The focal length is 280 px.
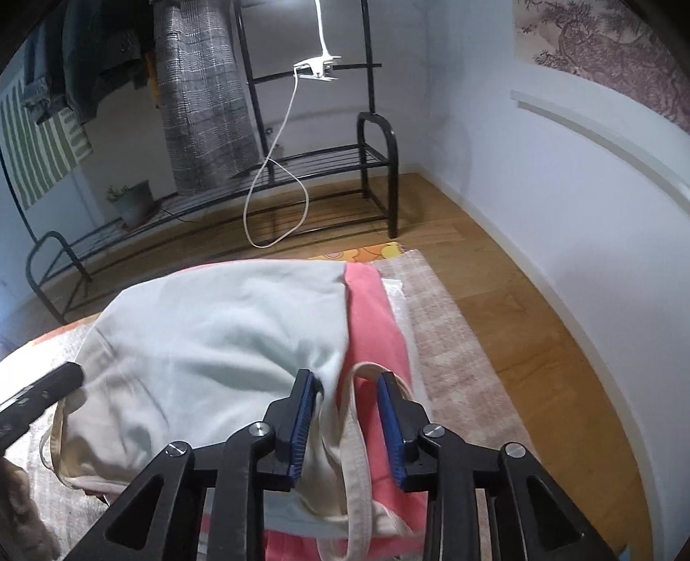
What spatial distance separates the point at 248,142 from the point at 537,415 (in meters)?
0.931

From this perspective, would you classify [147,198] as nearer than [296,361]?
No

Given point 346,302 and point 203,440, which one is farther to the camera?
point 346,302

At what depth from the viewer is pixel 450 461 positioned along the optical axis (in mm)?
60

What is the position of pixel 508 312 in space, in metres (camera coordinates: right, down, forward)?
(0.431, 0.077, 0.634)

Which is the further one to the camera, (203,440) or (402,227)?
(402,227)

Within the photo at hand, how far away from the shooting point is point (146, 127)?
81.5 cm

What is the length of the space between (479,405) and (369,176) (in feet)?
3.695

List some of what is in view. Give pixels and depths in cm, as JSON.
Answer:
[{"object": "pink folded cloth", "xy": [376, 325], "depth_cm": 14.5}, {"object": "pale mint cotton garment", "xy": [214, 334], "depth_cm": 13.8}]

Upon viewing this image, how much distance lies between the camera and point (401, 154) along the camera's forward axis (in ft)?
3.987

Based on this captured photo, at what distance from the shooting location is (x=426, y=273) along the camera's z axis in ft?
0.945

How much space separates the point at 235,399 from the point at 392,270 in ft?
0.698

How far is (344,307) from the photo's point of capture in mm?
142

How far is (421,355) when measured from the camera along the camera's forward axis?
222 mm

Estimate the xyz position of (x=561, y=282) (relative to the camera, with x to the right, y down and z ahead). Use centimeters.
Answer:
(58.5, -1.0, 58.5)

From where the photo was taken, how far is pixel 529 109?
0.513m

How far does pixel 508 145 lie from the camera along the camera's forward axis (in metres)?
0.660

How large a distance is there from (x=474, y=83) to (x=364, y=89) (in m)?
0.488
